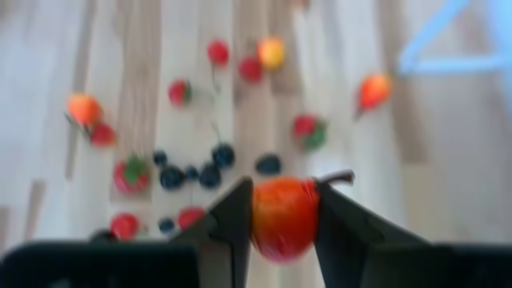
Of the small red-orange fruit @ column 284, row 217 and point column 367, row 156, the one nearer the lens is the small red-orange fruit @ column 284, row 217.
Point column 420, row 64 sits 296 mm from the camera.
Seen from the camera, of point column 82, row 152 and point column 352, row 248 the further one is point column 82, row 152.
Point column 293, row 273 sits 251 mm from the camera.
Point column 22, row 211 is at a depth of 275 mm.
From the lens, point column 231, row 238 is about 61 mm away.
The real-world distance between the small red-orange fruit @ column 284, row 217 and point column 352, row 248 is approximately 25 mm.
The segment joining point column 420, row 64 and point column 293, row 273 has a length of 269 mm.
